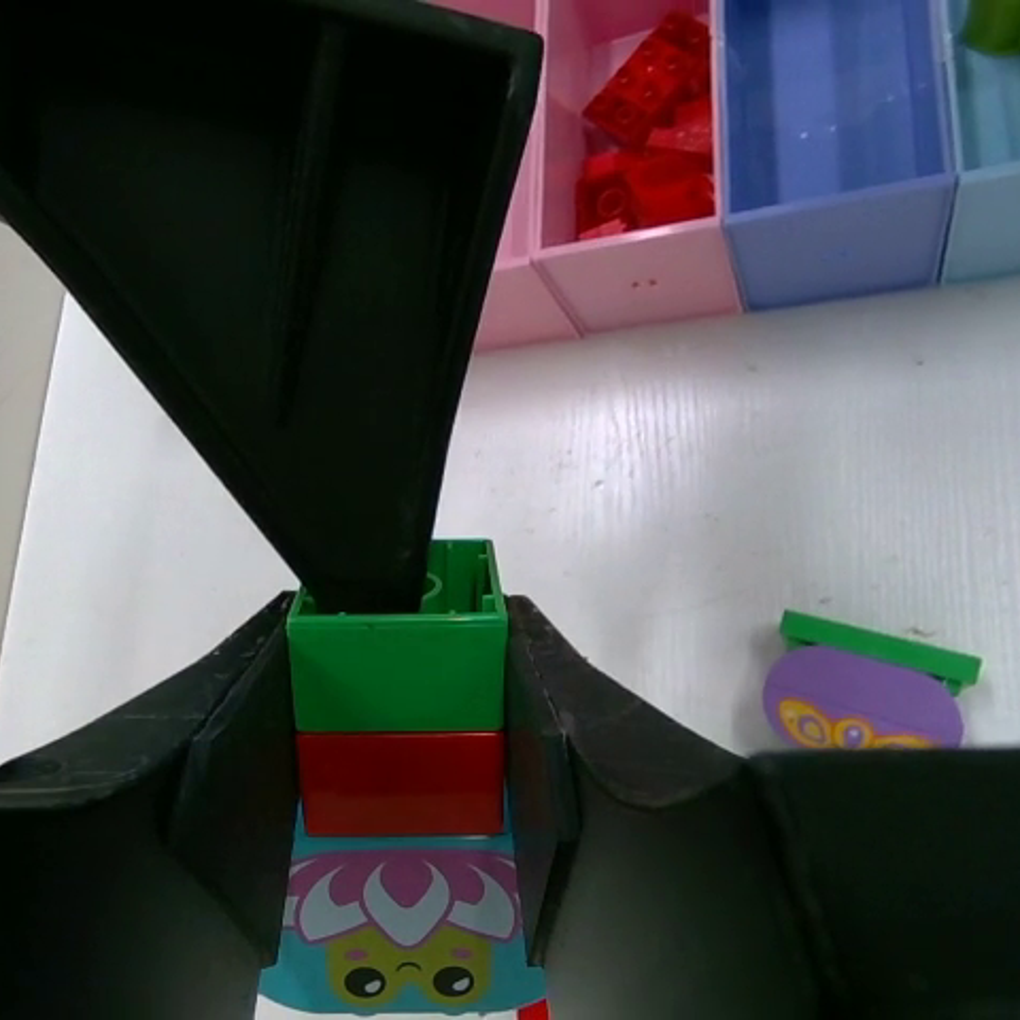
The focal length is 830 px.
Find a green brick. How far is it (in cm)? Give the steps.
Pixel: (415, 670)
Edges: (290, 638), (506, 634)
Size in pixels = sqrt((506 - 290)^2 + (638 - 634)^2) = 216 px
Actual size ≈ 3.1 cm
Depth = focal length * actual size / size in pixels = 830 * 3.1 / 216 = 11.9 cm
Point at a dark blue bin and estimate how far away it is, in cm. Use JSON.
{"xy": [844, 132], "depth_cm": 36.3}
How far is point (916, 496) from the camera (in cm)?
32.2
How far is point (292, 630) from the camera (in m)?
0.121
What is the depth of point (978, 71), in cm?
34.3
